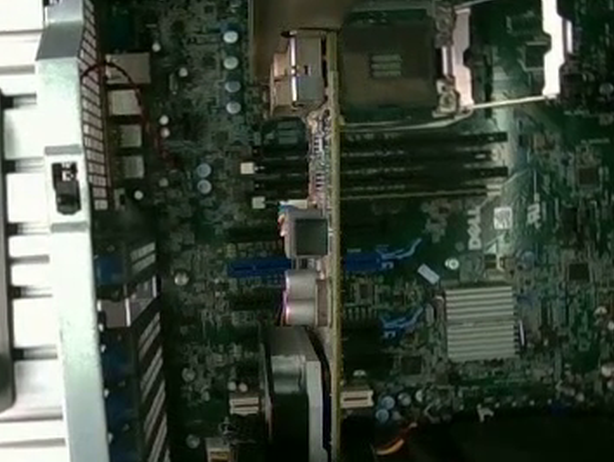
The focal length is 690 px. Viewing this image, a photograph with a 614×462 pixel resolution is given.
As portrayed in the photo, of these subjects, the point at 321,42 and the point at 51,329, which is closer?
the point at 321,42

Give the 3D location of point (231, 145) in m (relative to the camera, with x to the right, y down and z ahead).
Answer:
(-0.046, -0.052, 0.409)

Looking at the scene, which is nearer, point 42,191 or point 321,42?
point 321,42

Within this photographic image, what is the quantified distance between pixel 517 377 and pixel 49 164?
1.025ft

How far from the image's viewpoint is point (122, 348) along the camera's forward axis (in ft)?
0.99

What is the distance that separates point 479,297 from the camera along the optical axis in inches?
16.67

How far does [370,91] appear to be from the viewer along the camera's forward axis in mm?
414

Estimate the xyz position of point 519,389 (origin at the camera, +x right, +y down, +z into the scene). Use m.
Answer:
(0.132, 0.099, 0.433)

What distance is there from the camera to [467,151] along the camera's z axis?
0.42m

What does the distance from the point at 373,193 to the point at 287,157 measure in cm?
5.7

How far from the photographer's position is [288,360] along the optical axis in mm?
144

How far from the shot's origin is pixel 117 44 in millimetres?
386

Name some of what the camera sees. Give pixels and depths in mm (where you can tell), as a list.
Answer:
- gpu [309,264]
- motherboard [489,211]: 426 mm

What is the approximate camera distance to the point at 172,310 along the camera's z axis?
0.41m

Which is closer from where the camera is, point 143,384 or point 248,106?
point 143,384

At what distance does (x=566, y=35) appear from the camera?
36.9 cm

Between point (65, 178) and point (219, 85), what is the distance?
0.17 metres

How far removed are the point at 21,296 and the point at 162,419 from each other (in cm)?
12.6
